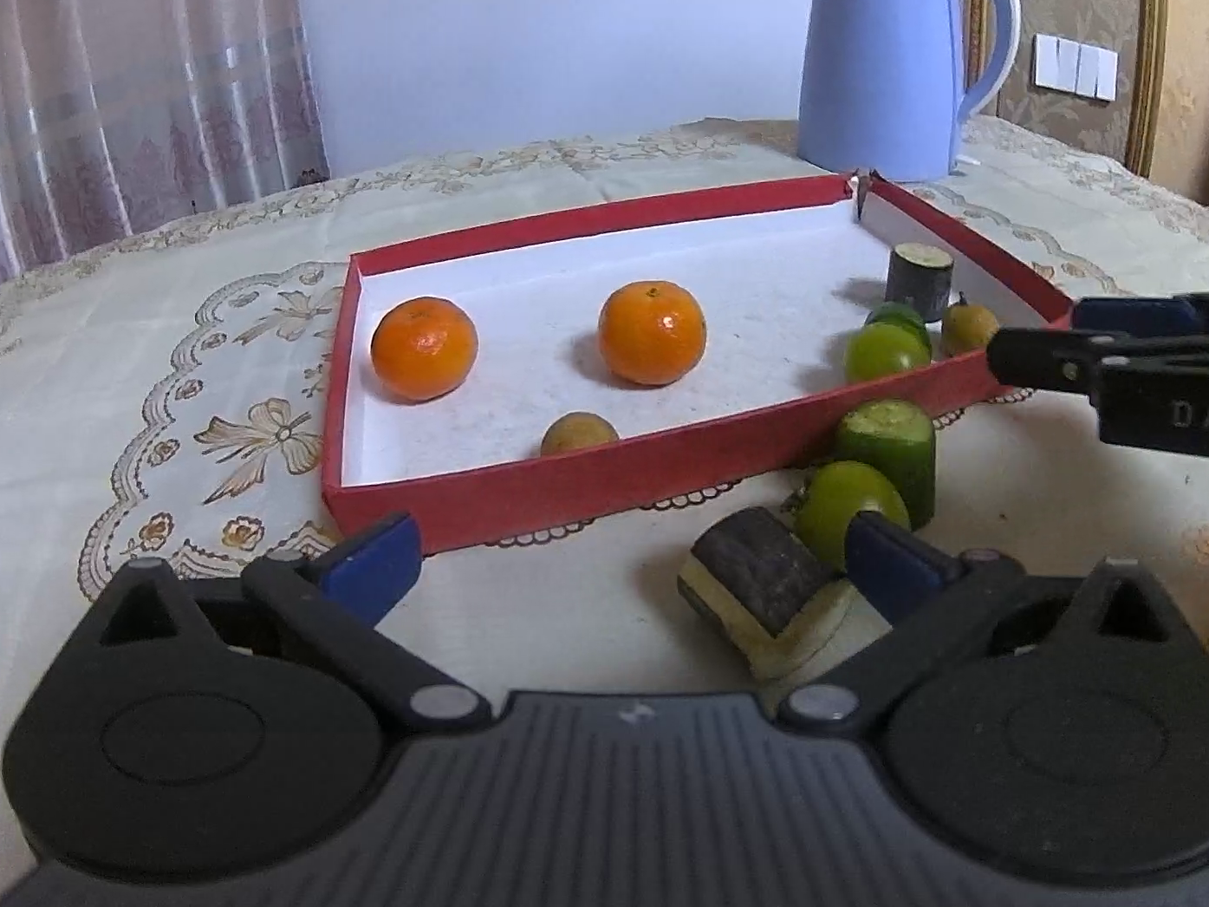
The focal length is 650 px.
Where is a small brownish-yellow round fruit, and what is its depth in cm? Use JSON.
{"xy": [577, 430], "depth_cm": 20.2}
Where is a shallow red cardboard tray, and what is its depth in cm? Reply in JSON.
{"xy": [520, 497], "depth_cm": 18.4}
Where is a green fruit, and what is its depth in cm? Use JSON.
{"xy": [891, 438], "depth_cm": 18.3}
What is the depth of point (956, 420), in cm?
23.7
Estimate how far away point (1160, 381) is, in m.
0.111
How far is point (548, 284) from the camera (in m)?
0.336
